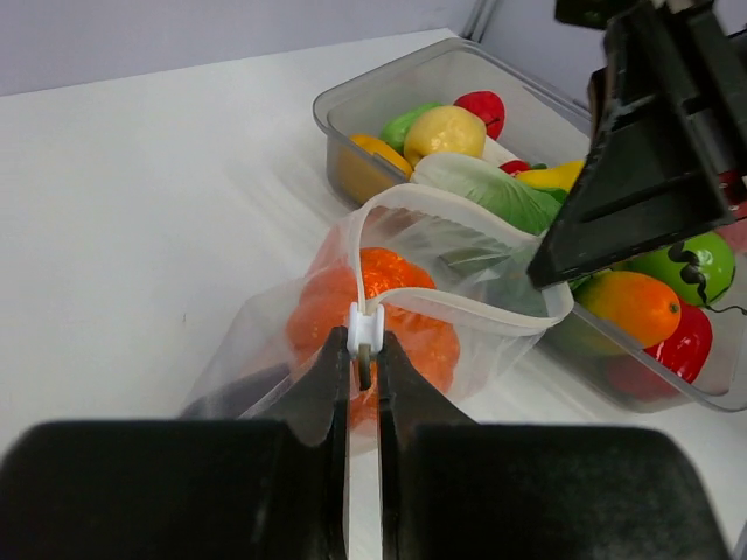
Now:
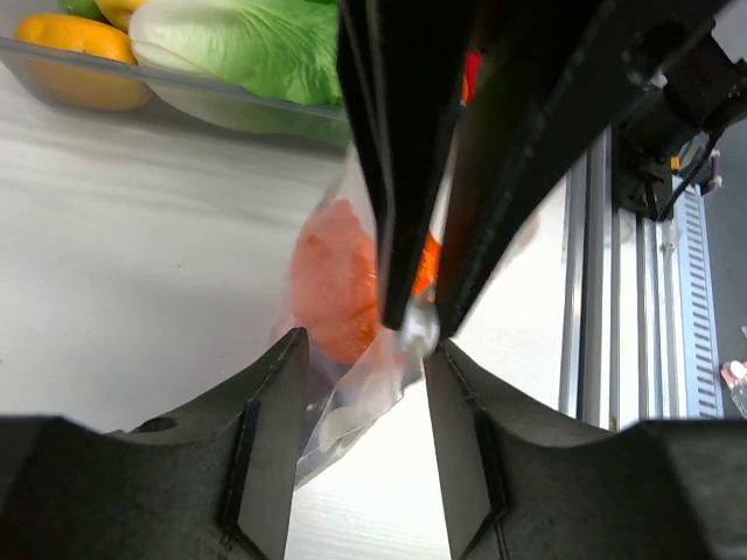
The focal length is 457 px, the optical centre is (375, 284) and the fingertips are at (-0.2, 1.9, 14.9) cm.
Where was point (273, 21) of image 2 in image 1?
[526, 199]
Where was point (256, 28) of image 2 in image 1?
[509, 197]
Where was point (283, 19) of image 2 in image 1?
[534, 200]
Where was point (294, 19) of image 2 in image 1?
[542, 205]
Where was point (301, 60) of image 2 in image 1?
[535, 230]
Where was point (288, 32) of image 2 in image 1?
[534, 211]
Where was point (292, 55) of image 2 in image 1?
[529, 225]
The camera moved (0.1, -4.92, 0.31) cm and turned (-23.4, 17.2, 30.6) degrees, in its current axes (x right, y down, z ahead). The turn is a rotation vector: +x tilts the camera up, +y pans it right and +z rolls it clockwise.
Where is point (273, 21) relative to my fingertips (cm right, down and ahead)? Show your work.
Same point in image 1: (526, 199)
Lens distortion: small
Without the rotation = (526, 199) rotated by (23.4, -17.2, -30.6) degrees = (275, -51)
Disparity in y = -51 − 21 = -72 px
Pixels from centre = -51 − 284 = -335 px
Depth = (focal length × move down − pixels from centre × move ahead) / disparity = (457 × (-4.92) − (-335) × 0.31) / (-72) = (-2248.44 − (-103.85)) / (-72) = -2144.59 / (-72) = 29.8 cm
Right of the camera ≈ -6.7 cm
Down from the camera ≈ -17.3 cm
From the fingertips = (right, down, depth) − fingertips = (-6.7, -17.3, 29.8) − (-0.2, 1.9, 14.9) = (-6.5, -19.2, 14.9) cm
Would the fingertips close on that exact spot? no
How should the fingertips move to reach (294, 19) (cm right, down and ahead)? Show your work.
Same point in image 1: (542, 205)
Lens distortion: small
Without the rotation = (542, 205) rotated by (23.4, -17.2, -30.6) degrees = (294, -51)
Disparity in y = -51 − 19 = -70 px
Pixels from centre = -51 − 284 = -335 px
Depth = (focal length × move down − pixels from centre × move ahead) / disparity = (457 × (-4.92) − (-335) × 0.31) / (-70) = (-2248.44 − (-103.85)) / (-70) = -2144.59 / (-70) = 30.6 cm
Right of the camera ≈ -5.5 cm
Down from the camera ≈ -17.9 cm
From the fingertips = (right, down, depth) − fingertips = (-5.5, -17.9, 30.6) − (-0.2, 1.9, 14.9) = (-5.3, -19.8, 15.7) cm
Would the fingertips close on that exact spot? no
